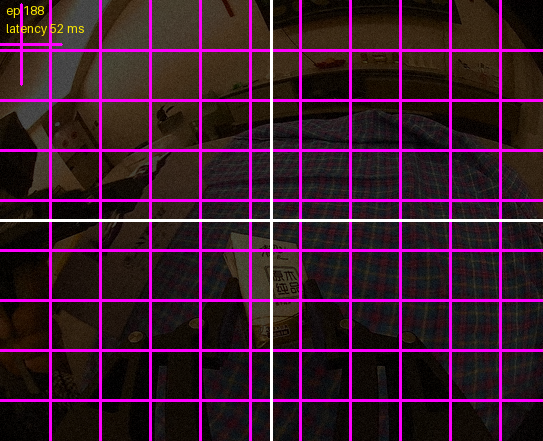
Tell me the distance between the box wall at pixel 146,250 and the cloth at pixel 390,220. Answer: 11.7 inches
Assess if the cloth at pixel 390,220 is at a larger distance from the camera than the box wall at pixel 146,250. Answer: nope
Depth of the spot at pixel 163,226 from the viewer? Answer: 10.7 inches
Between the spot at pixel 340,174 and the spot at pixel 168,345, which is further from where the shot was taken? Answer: the spot at pixel 340,174
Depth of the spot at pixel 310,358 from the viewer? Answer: 5.3 inches
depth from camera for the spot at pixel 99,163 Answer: 142.0 inches
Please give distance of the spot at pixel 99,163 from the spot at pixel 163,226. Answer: 214.5 inches
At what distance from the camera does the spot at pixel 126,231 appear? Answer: 8.4 inches
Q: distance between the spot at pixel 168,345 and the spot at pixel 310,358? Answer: 4.4 inches
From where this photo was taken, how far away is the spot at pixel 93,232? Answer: 6.7 inches
